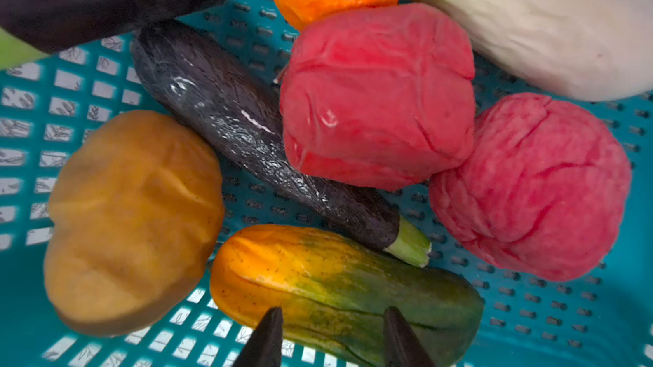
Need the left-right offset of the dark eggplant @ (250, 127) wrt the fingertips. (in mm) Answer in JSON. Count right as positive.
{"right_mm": -34}
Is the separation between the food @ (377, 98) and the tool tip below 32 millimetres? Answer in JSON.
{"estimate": false}
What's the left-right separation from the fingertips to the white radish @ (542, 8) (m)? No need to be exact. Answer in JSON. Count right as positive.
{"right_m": 0.08}
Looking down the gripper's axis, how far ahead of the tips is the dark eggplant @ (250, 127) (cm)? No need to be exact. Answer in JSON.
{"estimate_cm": 5}
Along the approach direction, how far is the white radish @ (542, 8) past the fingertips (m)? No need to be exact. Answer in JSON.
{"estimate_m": 0.05}
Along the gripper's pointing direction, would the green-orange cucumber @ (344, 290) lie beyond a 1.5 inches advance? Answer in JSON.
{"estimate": false}
